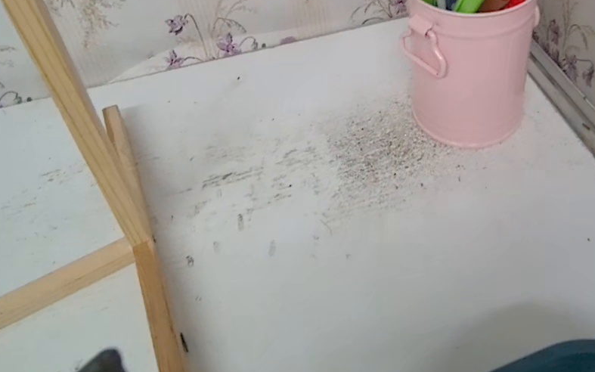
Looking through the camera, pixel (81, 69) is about 53.5 centimeters away.
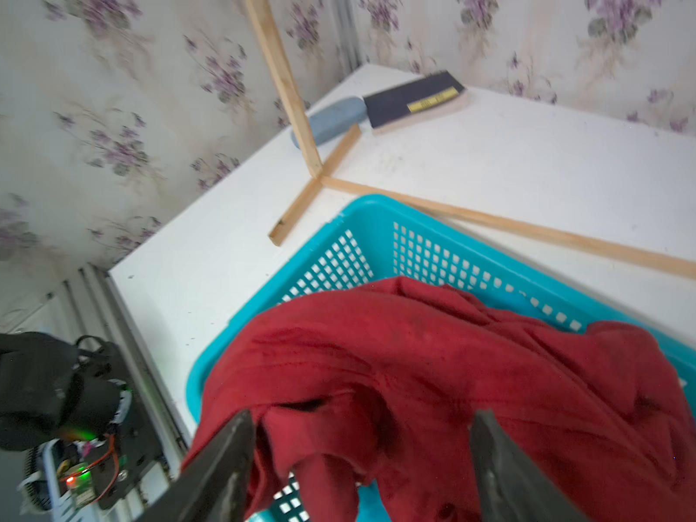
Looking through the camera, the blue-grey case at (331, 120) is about 57.2 centimeters away.
